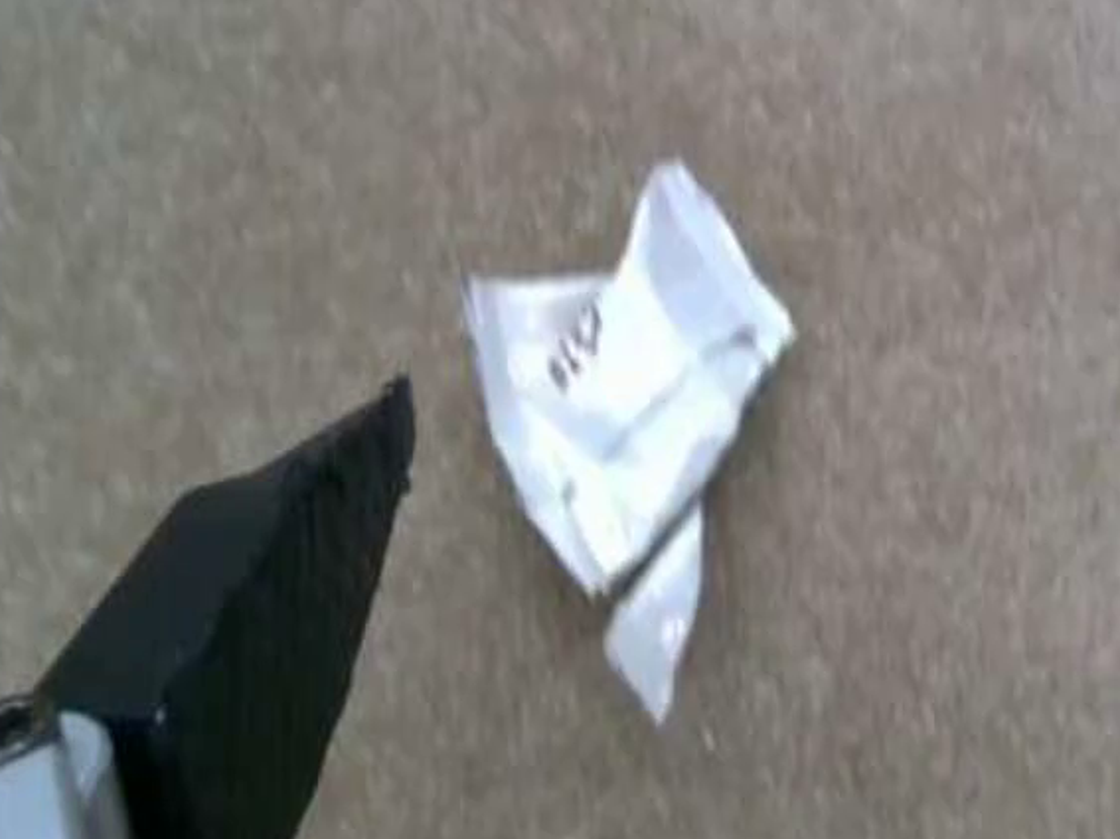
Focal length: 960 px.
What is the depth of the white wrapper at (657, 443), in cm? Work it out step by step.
True span ≈ 5.9 cm
Edge pixels: (530, 517), (756, 387)
Apparent span = √((756 - 530)² + (517 - 387)²) = 261 px
Distance = focal length × true span / apparent span = 960 × 5.9 / 261 = 21.7 cm
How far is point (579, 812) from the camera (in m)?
0.199
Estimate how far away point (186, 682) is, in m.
0.077
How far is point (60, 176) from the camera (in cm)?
26.9
